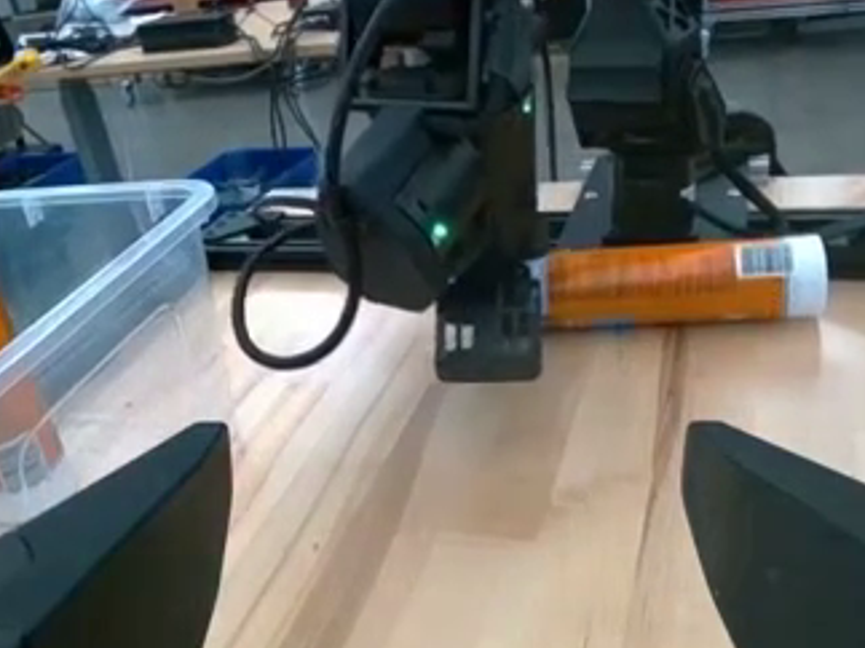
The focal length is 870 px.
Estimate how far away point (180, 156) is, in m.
3.29
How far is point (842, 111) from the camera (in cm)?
322.7
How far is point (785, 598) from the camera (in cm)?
8.5
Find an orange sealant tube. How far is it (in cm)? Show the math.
Pixel: (713, 279)
Edge pixels: (679, 243), (683, 321)
Size in pixels = sqrt((683 - 679)^2 + (321 - 243)^2) = 78 px
Real size ≈ 4.7 cm
Depth = focal length * real size / size in pixels = 870 * 4.7 / 78 = 52.4 cm
